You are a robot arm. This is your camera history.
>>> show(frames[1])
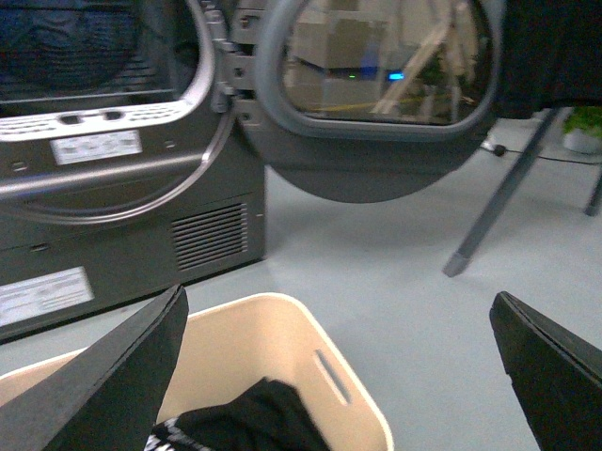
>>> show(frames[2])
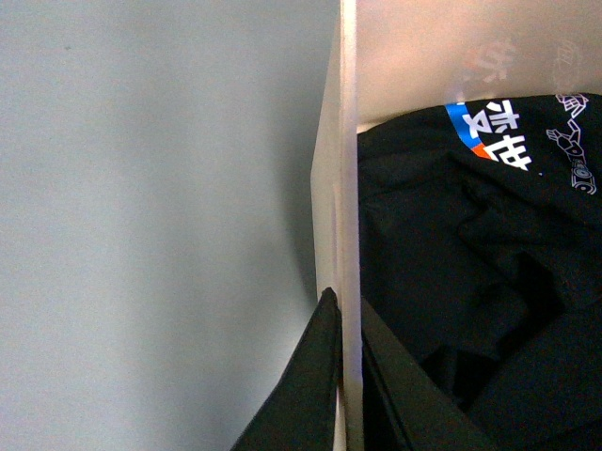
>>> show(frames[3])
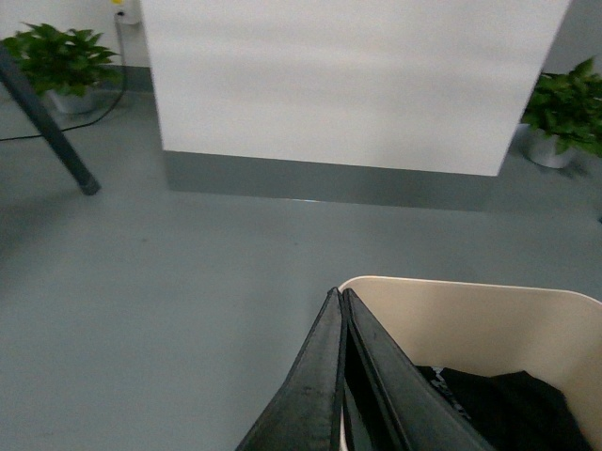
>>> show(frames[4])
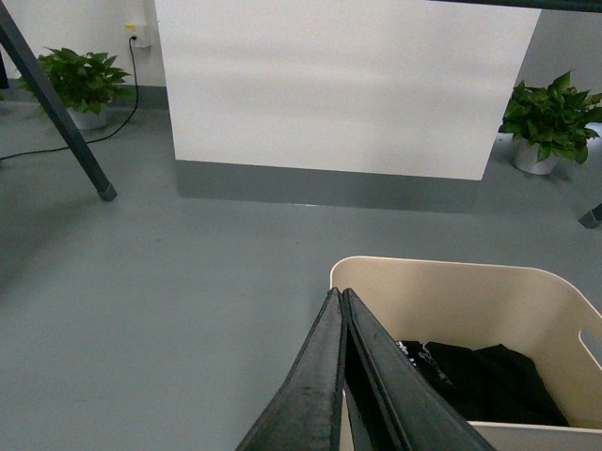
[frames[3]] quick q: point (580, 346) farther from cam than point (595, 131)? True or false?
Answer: false
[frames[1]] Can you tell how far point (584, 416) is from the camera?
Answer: 2.8 inches, roughly.
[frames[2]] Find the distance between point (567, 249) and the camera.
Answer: I'd estimate 10.4 inches.
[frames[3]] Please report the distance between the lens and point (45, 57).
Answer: The depth is 50.6 inches.
